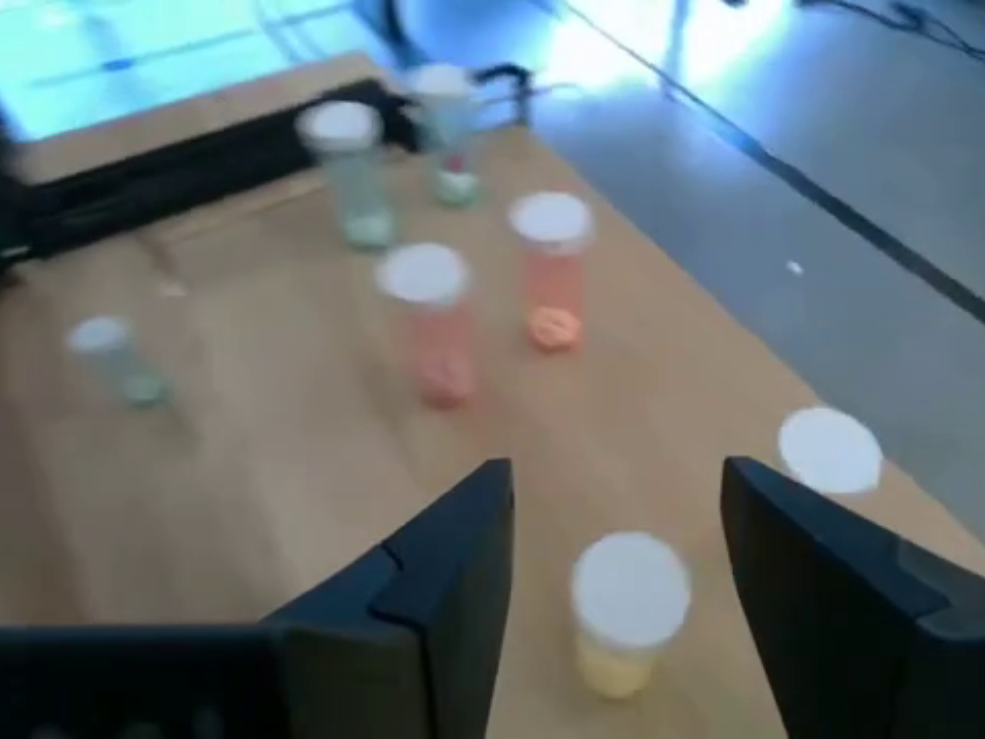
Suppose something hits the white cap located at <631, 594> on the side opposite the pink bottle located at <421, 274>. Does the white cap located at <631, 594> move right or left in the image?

left

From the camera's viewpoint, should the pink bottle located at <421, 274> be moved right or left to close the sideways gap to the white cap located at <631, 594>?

right

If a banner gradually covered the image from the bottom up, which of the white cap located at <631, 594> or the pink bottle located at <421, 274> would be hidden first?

the white cap

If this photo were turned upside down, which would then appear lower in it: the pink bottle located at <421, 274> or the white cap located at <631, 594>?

the pink bottle

